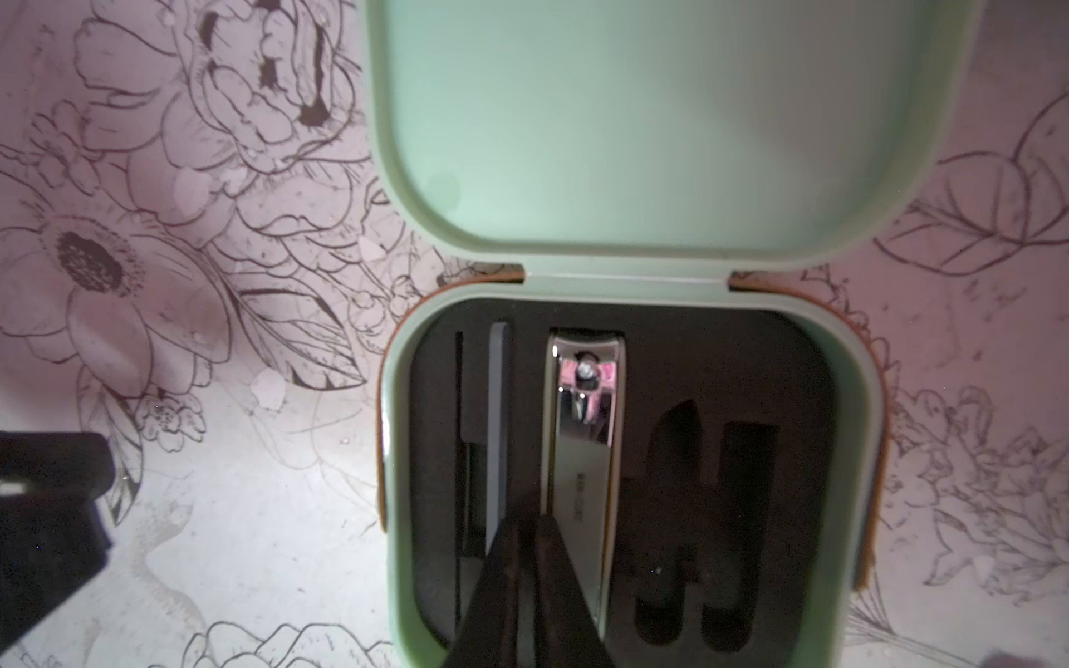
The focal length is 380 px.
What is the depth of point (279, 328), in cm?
11.0
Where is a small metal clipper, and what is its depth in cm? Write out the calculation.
Location: (584, 358)
Edge pixels: (541, 480), (618, 484)
Size in the image = sqrt((618 - 541)^2 + (484 - 480)^2) = 77 px
Real size ≈ 1.9 cm
Depth = focal length * real size / size in the image = 380 * 1.9 / 77 = 9.4 cm
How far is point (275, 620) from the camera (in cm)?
12.5
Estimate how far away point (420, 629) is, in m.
0.10
